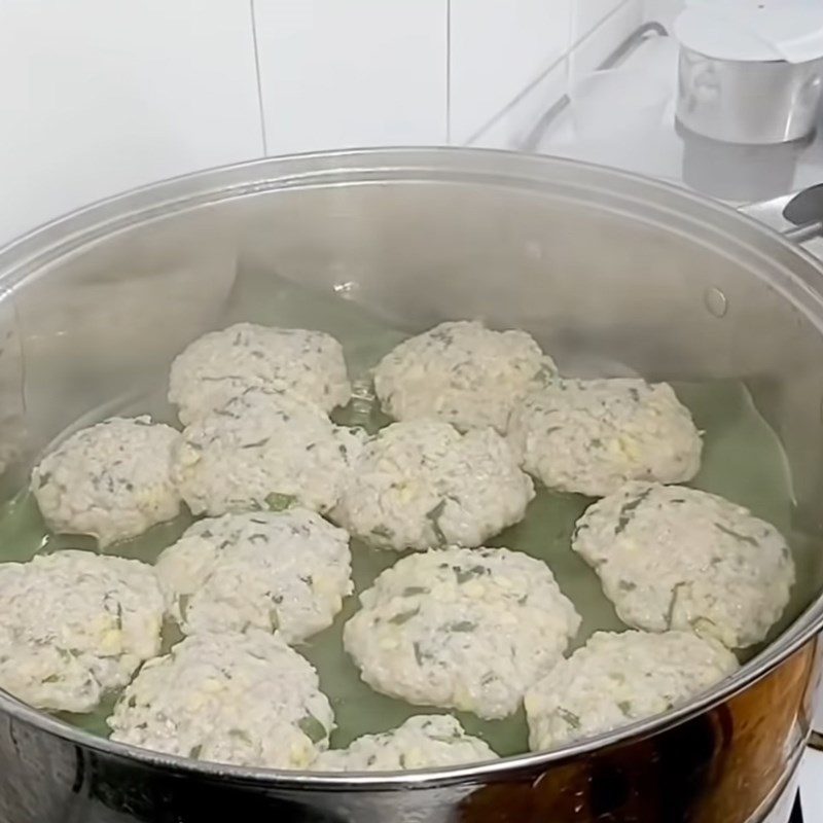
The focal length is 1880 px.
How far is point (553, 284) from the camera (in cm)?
72.7
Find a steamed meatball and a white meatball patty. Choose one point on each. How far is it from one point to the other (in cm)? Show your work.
Steamed meatball: pixel (461, 376), depth ~ 70.1 cm
White meatball patty: pixel (461, 630), depth ~ 59.8 cm
Offset across the image ~ 8.3 cm
Depth offset = 70.1 - 59.8 = 10.3 cm
Straight-line distance = sqrt(offset across the image**2 + depth offset**2) = sqrt(8.3**2 + 10.3**2) = 13.2 cm
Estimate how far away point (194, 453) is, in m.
0.667
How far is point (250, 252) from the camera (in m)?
0.703
